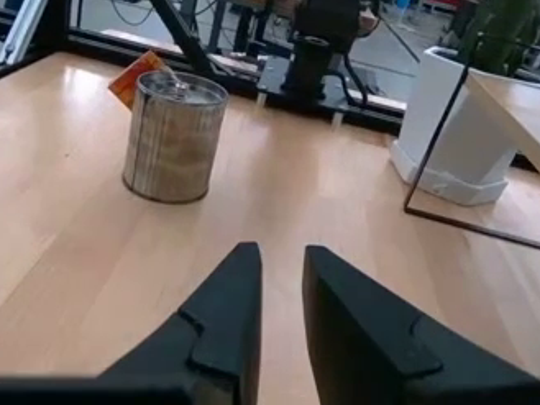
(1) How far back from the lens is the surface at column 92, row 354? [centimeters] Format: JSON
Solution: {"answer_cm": 28.1}
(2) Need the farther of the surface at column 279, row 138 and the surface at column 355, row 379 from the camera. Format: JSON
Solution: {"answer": "surface at column 279, row 138"}
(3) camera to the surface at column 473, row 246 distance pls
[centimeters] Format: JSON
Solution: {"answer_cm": 50.7}
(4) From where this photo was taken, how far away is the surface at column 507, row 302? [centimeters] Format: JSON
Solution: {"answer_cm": 43.5}
